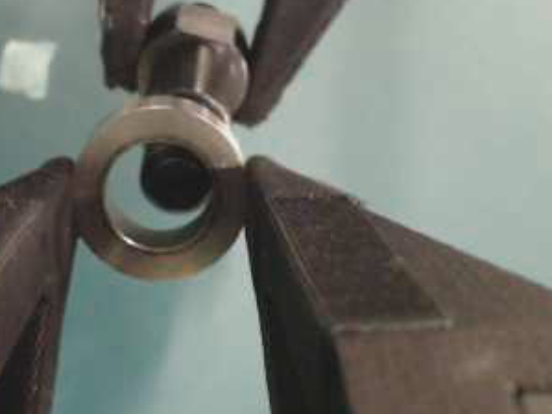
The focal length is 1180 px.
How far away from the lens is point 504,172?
279 mm

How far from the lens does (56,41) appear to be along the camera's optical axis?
9.68 inches

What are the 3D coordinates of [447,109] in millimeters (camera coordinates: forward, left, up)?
(281, -41, 23)

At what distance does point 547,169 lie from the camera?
28.5cm

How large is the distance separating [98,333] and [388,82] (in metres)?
0.10

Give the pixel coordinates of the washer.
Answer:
(159, 187)

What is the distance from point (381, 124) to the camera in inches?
10.67

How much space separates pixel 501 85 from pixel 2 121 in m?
0.12

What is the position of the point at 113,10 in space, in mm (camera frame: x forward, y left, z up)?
(148, 21, 25)

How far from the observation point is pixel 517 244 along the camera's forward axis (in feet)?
0.89

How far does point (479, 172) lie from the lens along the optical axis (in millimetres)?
276

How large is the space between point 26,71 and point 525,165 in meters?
0.12

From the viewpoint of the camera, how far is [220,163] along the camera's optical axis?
0.517 feet

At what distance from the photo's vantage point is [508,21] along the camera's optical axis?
11.96 inches

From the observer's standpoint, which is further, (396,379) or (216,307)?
(216,307)

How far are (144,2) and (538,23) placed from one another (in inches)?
7.16
